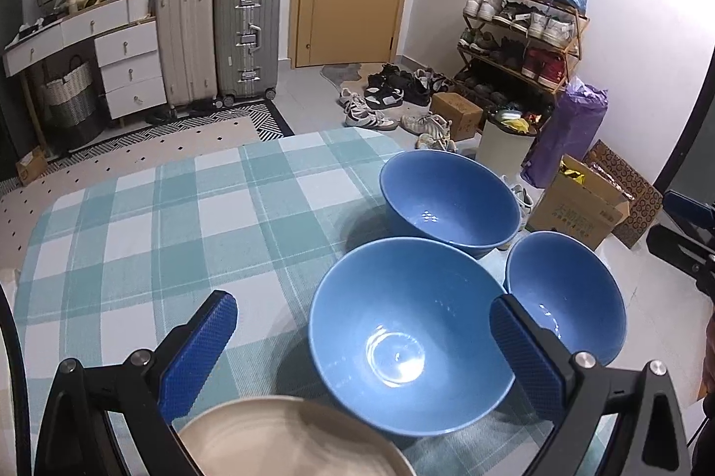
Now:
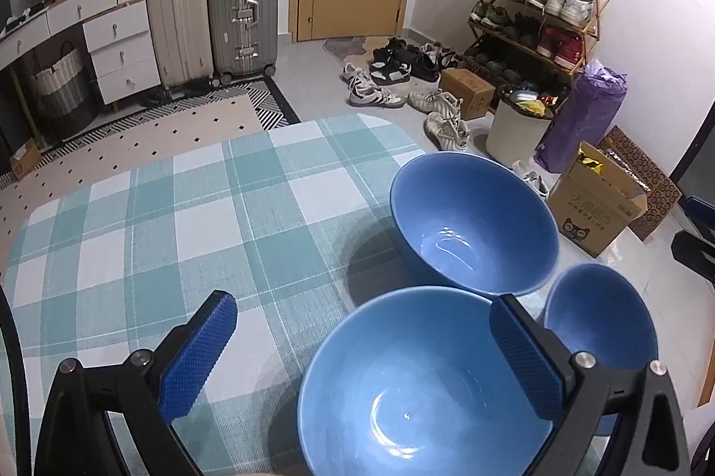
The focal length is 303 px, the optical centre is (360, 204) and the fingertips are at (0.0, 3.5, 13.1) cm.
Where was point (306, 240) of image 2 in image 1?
[312, 222]
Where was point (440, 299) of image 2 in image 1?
[420, 250]
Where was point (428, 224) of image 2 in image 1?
[414, 208]
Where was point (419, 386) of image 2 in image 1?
[407, 330]
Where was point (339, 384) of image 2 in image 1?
[336, 325]
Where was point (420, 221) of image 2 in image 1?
[407, 204]
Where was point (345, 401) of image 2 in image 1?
[343, 340]
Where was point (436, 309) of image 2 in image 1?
[418, 259]
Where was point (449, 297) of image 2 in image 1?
[428, 248]
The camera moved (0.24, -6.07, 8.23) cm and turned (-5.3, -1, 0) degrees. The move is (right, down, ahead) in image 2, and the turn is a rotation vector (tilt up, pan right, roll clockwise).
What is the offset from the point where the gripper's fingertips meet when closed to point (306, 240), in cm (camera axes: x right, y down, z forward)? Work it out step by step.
Match in image 1: (312, 222)
Lens distortion: small
With the camera's turn undone = (312, 222) rotated by (5.3, 1, 0) degrees = (317, 194)
Parallax in y = 194 - 240 = -46 px
Pixels from centre = 194 - 204 = -10 px
Depth = (focal length · move down - pixels from centre · move ahead) / parallax = (303 · (-6.07) - (-10) · 8.23) / (-46) = (-1839.21 - (-82.3)) / (-46) = -1756.91 / (-46) = 38.2 cm
Right of the camera ≈ -6.9 cm
Down from the camera ≈ 4.7 cm
From the fingertips = (right, down, depth) - fingertips = (-6.9, 4.7, 38.2) - (0.0, 3.5, 13.1) = (-6.9, 1.2, 25.1) cm
Would the fingertips close on that exact spot? no
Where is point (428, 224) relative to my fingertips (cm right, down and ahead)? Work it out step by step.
Match in image 1: (414, 208)
Lens distortion: small
With the camera's turn undone = (414, 208) rotated by (5.3, 1, 0) degrees = (420, 180)
Parallax in y = 180 - 224 = -44 px
Pixels from centre = 180 - 204 = -24 px
Depth = (focal length · move down - pixels from centre · move ahead) / parallax = (303 · (-6.07) - (-24) · 8.23) / (-44) = (-1839.21 - (-197.52)) / (-44) = -1641.69 / (-44) = 37.3 cm
Right of the camera ≈ 8.6 cm
Down from the camera ≈ 2.6 cm
From the fingertips = (right, down, depth) - fingertips = (8.6, 2.6, 37.3) - (0.0, 3.5, 13.1) = (8.6, -0.9, 24.2) cm
Would the fingertips close on that exact spot? no
